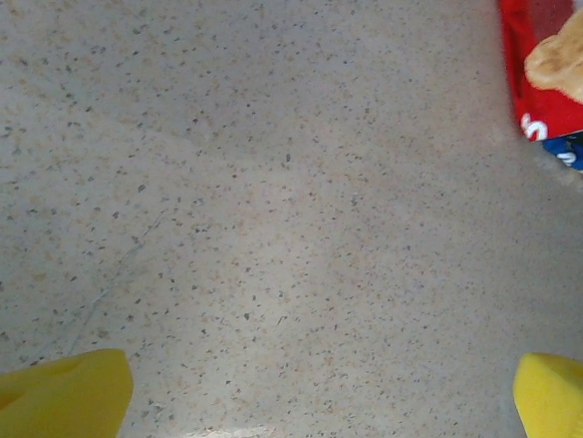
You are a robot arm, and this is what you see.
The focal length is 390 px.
Q1. what correction lines the end effector up with the red shirt at x=555, y=70? horizontal and vertical
A1. About 23.1 centimetres right and 4.0 centimetres up.

Q2. Forward distance along the gripper's pointing direction, fingertips to the red shirt at x=555, y=70?
A2. The red shirt at x=555, y=70: 34.8 centimetres.

